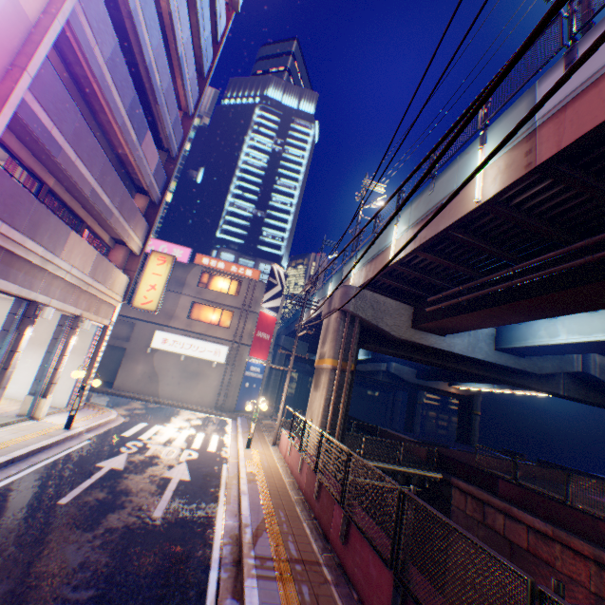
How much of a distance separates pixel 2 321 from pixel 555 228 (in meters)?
23.0

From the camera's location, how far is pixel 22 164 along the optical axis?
965 centimetres

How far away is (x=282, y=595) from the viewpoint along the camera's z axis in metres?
5.21

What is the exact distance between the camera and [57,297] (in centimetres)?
1101

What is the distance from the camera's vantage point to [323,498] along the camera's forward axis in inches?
330

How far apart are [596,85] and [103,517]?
44.8 feet

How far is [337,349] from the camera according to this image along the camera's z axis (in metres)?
16.5

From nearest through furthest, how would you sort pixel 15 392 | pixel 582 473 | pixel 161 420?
pixel 15 392, pixel 161 420, pixel 582 473

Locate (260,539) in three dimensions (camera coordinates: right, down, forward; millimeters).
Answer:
(-931, 5310, 6810)

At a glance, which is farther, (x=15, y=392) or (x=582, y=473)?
(x=582, y=473)

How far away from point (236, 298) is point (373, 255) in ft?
50.5

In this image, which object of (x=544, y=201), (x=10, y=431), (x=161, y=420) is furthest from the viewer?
(x=161, y=420)

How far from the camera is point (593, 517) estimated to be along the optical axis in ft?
36.8

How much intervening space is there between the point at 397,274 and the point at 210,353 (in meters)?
17.5

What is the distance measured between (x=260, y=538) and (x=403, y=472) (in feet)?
46.9

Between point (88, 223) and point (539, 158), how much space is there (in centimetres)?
1648

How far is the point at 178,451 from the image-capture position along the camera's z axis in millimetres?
12515

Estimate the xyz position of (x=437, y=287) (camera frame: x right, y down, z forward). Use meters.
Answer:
(6.65, -0.75, 14.97)

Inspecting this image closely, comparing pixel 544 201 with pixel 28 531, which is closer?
pixel 28 531

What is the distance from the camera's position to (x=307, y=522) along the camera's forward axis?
8137mm

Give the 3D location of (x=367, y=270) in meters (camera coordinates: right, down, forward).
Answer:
(3.48, -1.74, 16.33)

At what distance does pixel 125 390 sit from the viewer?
79.4ft

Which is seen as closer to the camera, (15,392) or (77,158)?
(77,158)
